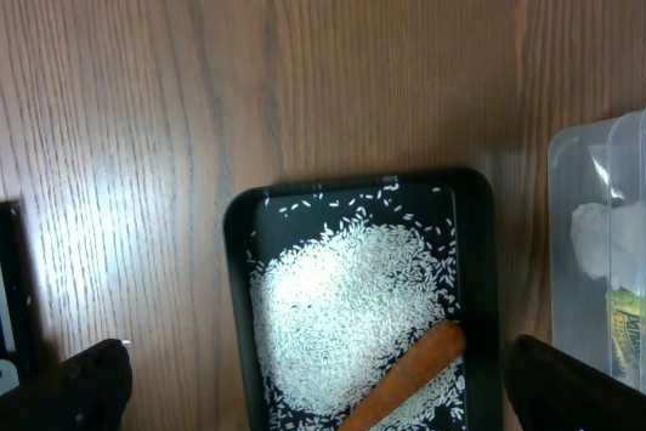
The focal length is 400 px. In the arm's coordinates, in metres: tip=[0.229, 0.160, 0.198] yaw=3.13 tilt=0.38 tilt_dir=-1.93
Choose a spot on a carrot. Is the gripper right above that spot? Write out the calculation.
Carrot: pixel (438, 346)
Going straight down, the gripper lands at: (276, 235)
Gap right in the image ≈ 0.122 m
Gap up in the image ≈ -0.084 m
Image right, in the arm's axes = (cos(yaw), sin(yaw)) = (cos(3.13), sin(3.13)) = (-1.000, 0.012)
Image up, in the arm's axes = (-sin(yaw), cos(yaw)) = (-0.012, -1.000)
Move = gap right × image right + gap up × image up = 0.122 × (-1.000, 0.012) + (-0.084) × (-0.012, -1.000) = (-0.121, 0.085) m
Target = tip + move = (0.229, 0.160) + (-0.121, 0.085) = (0.108, 0.245) m
Length of the move = √((-0.121)² + 0.085²) = 0.148 m
Lined up (within 0.02 m)? 0.148 ≥ 0.02, so no
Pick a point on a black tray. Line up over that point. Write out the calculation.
Black tray: pixel (465, 202)
Going straight down, the gripper lands at: (276, 235)
Gap right in the image ≈ 0.145 m
Gap up in the image ≈ 0.027 m
Image right, in the arm's axes = (cos(yaw), sin(yaw)) = (cos(3.13), sin(3.13)) = (-1.000, 0.012)
Image up, in the arm's axes = (-sin(yaw), cos(yaw)) = (-0.012, -1.000)
Move = gap right × image right + gap up × image up = 0.145 × (-1.000, 0.012) + 0.027 × (-0.012, -1.000) = (-0.145, -0.025) m
Target = tip + move = (0.229, 0.160) + (-0.145, -0.025) = (0.084, 0.135) m
Length of the move = √((-0.145)² + (-0.025)²) = 0.147 m
Lined up before the move (within 0.02 m)? 0.147 ≥ 0.02, so no
